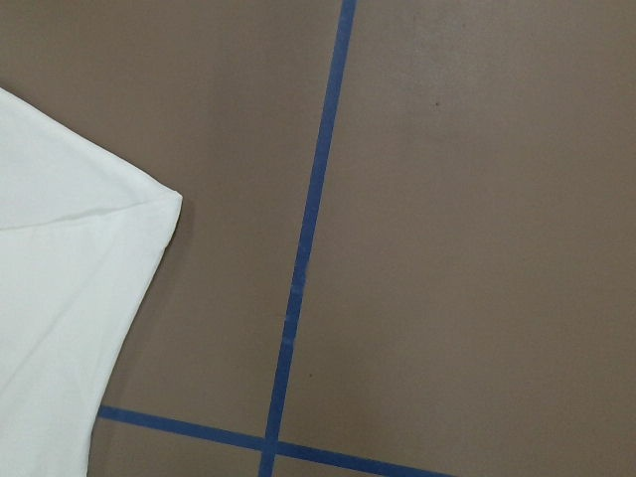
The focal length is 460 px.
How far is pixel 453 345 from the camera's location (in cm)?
32.7

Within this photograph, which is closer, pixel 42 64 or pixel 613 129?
pixel 613 129

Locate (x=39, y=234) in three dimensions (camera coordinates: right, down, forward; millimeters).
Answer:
(-213, -2, 349)

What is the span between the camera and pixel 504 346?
0.324 metres

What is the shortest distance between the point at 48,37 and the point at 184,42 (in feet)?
0.353

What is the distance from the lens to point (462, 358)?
12.85 inches

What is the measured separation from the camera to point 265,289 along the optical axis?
0.337 meters

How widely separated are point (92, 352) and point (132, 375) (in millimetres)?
34

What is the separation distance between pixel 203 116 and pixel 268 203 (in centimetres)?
8.1

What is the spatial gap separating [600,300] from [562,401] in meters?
0.076

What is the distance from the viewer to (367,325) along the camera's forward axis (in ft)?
1.088

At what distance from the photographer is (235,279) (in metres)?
0.339

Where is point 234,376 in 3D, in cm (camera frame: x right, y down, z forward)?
(-6.3, 10.2, 33.8)

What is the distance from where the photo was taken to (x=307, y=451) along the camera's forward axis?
334 millimetres

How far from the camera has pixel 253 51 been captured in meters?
0.339

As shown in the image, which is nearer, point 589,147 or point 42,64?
point 589,147

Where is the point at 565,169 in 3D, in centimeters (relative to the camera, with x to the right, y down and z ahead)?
(17.3, -4.7, 32.2)

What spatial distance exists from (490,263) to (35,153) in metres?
0.349

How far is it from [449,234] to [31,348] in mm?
324

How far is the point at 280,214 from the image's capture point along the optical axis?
0.337 metres

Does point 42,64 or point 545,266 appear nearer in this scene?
point 545,266
